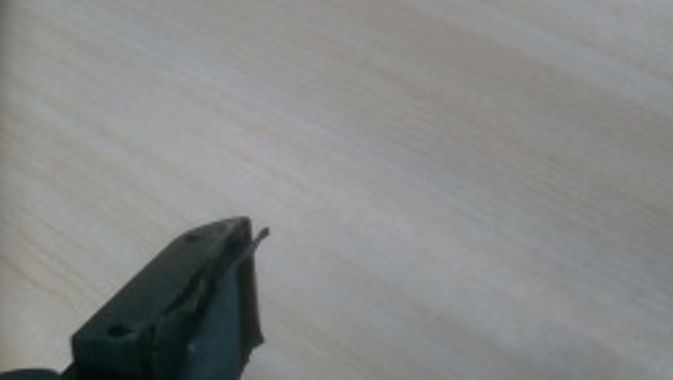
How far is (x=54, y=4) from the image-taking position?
0.20 meters

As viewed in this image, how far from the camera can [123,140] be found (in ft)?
0.56

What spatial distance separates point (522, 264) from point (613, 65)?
2.49 inches

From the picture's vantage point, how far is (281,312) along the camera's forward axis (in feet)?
0.46

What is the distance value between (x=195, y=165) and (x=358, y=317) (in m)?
0.06

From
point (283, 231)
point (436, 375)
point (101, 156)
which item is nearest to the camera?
point (436, 375)

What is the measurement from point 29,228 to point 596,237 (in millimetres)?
140

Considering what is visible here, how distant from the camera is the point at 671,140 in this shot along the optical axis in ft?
0.47

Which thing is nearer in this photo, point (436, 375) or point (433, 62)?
point (436, 375)

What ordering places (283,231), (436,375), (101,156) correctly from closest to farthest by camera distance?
(436,375), (283,231), (101,156)

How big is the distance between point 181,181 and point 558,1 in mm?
116

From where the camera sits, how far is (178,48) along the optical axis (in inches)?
7.18

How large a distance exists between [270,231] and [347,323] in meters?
0.03

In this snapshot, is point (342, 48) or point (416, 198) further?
point (342, 48)

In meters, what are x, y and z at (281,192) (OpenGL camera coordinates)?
(-0.013, -0.001, -0.154)

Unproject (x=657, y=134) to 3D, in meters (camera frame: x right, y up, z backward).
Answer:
(0.081, 0.014, -0.144)

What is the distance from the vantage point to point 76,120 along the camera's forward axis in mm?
176

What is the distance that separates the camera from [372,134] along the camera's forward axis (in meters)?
0.16

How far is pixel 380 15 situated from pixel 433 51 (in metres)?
0.02

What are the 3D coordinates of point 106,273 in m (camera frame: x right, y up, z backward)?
(-0.055, -0.020, -0.152)

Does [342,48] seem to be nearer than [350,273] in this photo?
No

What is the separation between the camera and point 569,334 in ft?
0.41

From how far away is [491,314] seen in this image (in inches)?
5.14
